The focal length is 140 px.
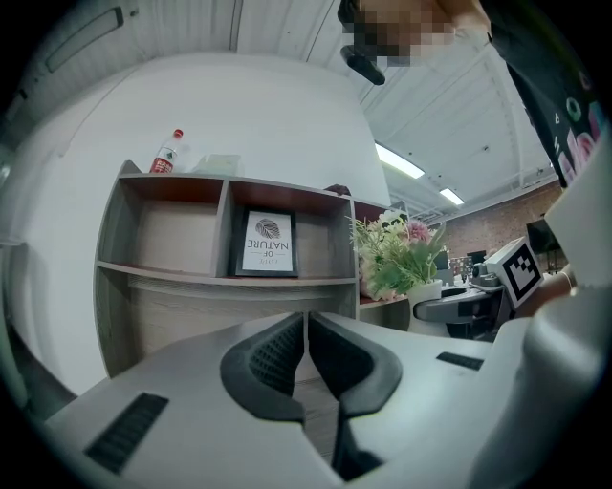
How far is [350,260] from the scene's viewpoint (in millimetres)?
382

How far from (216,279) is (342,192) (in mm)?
381

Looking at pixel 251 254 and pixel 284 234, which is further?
pixel 284 234

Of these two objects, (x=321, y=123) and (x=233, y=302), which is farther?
(x=321, y=123)

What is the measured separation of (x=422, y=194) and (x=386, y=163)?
2.066 m

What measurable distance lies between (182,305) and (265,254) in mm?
287

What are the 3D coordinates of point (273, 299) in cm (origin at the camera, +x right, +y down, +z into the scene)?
(-9.4, 15.9, 40.1)

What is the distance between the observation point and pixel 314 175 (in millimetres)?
534

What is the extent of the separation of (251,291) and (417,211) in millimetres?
4698

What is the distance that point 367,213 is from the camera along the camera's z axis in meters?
0.484

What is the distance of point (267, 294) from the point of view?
398 millimetres

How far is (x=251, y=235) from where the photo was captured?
0.392 meters

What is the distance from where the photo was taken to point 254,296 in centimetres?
38.7

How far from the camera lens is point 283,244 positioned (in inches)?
16.15

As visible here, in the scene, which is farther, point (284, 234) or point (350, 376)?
point (284, 234)

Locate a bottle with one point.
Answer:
(164, 159)

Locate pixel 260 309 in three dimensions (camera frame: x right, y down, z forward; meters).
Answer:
(-0.129, 0.187, 0.385)

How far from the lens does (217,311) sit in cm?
34.7
